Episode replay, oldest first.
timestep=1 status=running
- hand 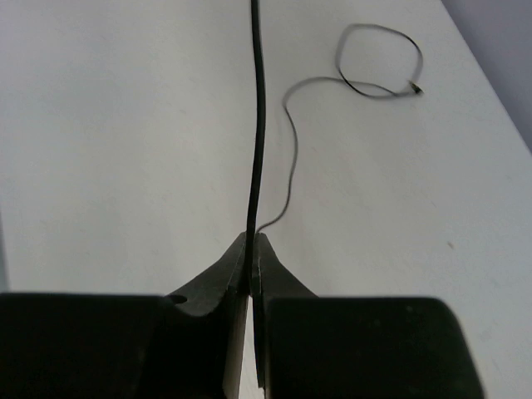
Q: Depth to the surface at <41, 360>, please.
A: Roughly 30 mm
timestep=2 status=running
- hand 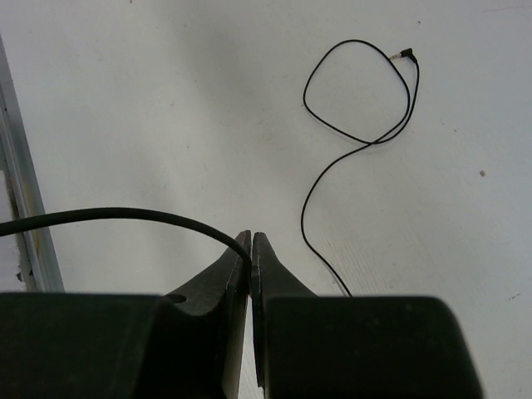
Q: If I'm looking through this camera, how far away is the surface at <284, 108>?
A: Roughly 400 mm
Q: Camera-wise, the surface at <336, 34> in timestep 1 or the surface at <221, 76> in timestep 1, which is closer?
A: The surface at <221, 76> in timestep 1
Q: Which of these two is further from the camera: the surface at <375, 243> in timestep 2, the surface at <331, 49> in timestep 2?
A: The surface at <331, 49> in timestep 2
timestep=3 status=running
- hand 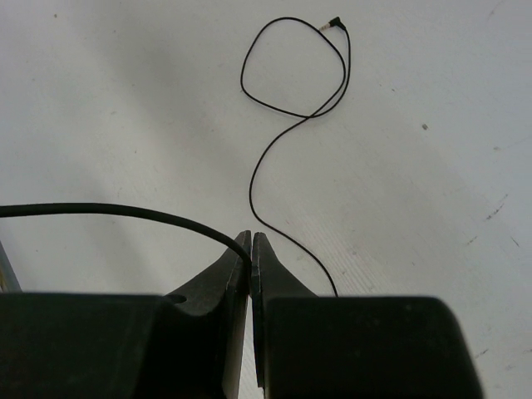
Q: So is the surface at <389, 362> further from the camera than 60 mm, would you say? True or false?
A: False
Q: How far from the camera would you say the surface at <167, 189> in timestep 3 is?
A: Roughly 380 mm
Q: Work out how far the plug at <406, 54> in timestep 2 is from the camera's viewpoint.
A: Roughly 394 mm
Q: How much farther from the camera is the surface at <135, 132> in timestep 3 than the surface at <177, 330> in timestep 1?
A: 368 mm
